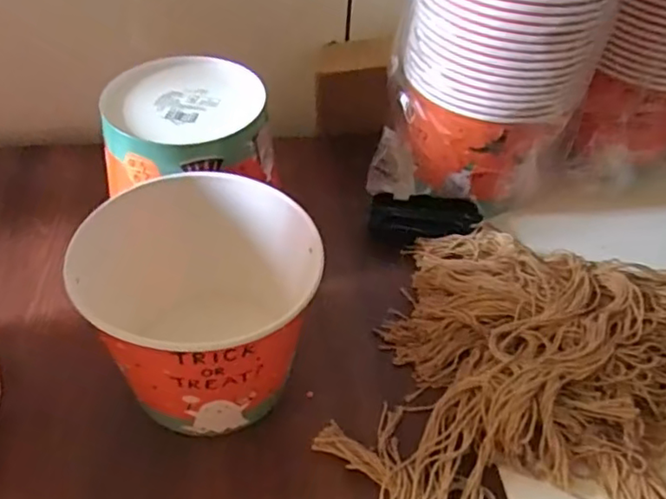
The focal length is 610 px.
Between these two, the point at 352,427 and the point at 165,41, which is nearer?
the point at 352,427

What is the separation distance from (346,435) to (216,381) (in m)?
0.123

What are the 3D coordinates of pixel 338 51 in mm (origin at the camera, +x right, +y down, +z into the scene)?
(7, -235, 719)

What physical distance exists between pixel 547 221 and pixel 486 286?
0.581 feet

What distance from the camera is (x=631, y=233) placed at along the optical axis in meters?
0.652

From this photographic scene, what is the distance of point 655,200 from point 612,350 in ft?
0.894

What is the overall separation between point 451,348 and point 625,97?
31.0cm

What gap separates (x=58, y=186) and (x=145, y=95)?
20.9 cm

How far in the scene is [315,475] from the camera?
0.439 metres

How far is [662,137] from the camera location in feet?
2.122

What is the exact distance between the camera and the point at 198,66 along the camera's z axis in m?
0.543

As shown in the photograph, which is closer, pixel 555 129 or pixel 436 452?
pixel 436 452

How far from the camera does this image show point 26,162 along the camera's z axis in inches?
27.25

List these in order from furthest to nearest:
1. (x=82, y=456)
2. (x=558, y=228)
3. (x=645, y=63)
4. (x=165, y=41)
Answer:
(x=165, y=41) > (x=558, y=228) > (x=645, y=63) > (x=82, y=456)

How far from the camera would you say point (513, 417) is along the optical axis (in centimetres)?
43.3

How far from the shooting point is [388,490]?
1.395ft

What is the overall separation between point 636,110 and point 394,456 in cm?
42.0

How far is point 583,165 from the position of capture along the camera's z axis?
0.642 metres

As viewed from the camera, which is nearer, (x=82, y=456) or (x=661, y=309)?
(x=82, y=456)

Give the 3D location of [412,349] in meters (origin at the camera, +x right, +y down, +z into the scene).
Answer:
(0.067, 0.085, 0.512)

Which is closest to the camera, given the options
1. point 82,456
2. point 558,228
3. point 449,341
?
point 82,456

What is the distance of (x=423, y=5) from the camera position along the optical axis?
524 millimetres

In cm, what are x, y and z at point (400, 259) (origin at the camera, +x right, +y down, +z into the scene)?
(6.5, 1.0, 59.0)
